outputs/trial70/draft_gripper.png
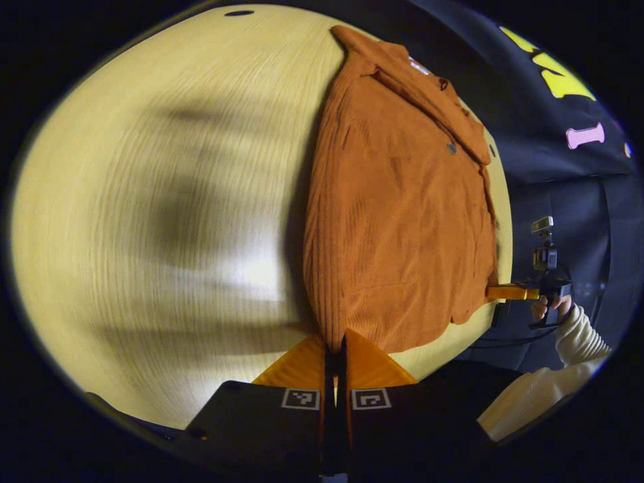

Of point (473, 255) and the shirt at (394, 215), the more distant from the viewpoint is point (473, 255).
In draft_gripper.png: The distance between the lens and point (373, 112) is 174 mm.
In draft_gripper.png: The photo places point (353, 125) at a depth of 159 mm.
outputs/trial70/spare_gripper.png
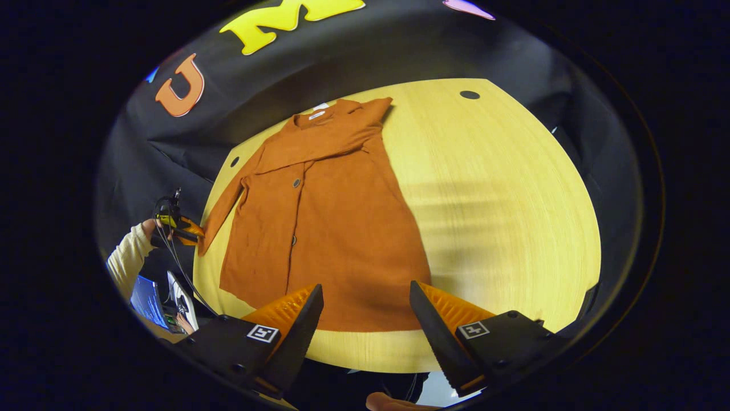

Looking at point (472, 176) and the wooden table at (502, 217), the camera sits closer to the wooden table at (502, 217).
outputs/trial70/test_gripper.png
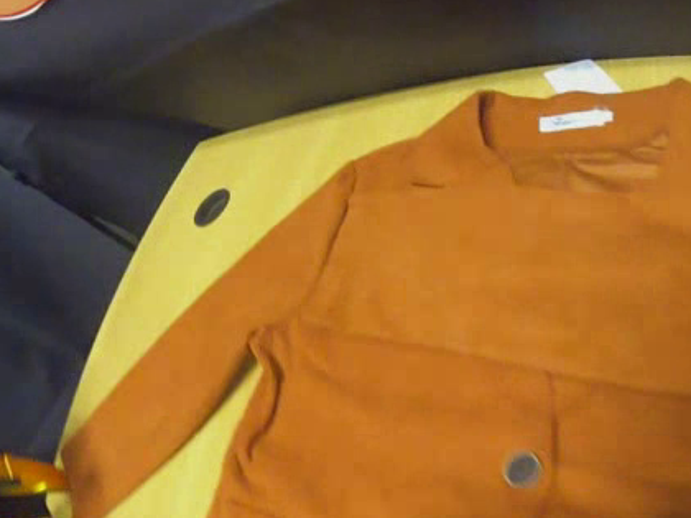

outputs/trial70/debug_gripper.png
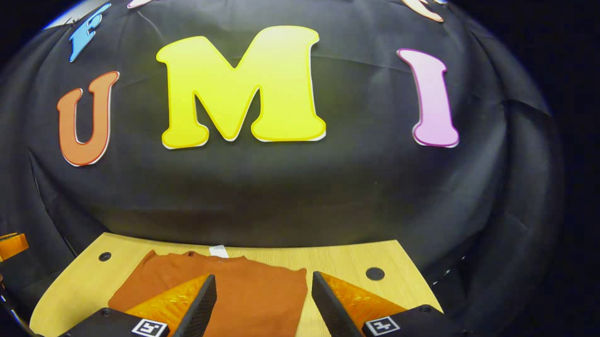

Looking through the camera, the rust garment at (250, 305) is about 331 mm away.
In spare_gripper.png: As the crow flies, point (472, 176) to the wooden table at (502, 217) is 87 mm.
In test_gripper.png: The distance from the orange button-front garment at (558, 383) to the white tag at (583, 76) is 321 mm.
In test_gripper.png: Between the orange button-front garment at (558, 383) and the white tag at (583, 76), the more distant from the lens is the white tag.
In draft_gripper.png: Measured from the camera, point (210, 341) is 105 mm away.
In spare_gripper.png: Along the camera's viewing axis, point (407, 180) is 293 mm out.
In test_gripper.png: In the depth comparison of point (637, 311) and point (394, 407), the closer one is point (637, 311).
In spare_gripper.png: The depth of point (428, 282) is 211 mm.
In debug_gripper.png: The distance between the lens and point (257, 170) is 473 mm.
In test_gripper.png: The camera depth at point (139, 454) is 451 mm.
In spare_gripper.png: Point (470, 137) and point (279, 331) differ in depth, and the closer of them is point (279, 331).
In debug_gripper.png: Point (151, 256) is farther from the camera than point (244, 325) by 174 mm.
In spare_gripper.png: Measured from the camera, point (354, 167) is 334 mm away.
